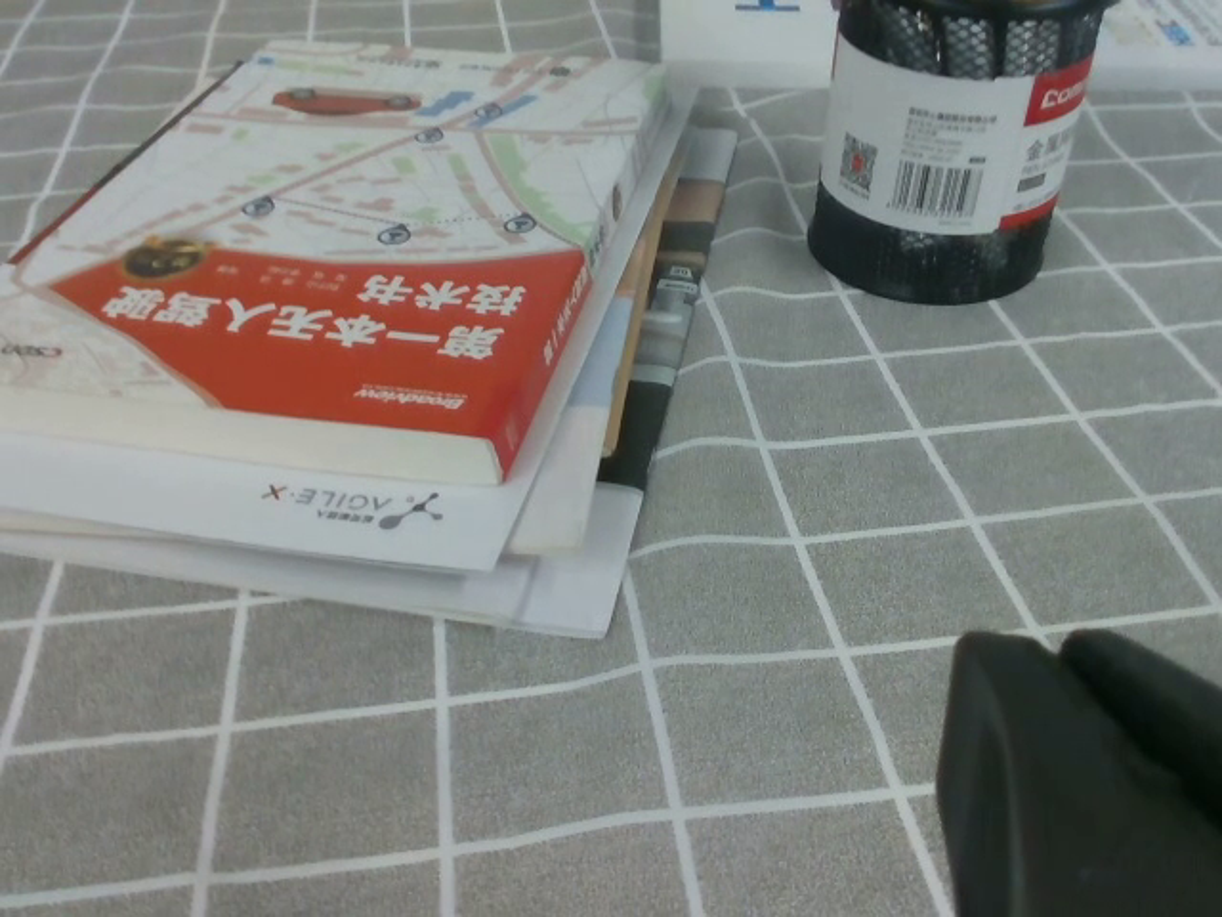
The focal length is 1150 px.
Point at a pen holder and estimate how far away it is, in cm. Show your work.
Position in the image: (957, 94)
Endpoints: (828, 124), (1068, 159)
Apparent size = sqrt((1068 - 828)^2 + (159 - 124)^2) = 243 px
True size ≈ 7.7 cm
Distance = focal length * true size / apparent size = 1150 * 7.7 / 243 = 36.4 cm
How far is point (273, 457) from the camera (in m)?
0.314
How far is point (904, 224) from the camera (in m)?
0.385
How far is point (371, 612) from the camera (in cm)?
29.5
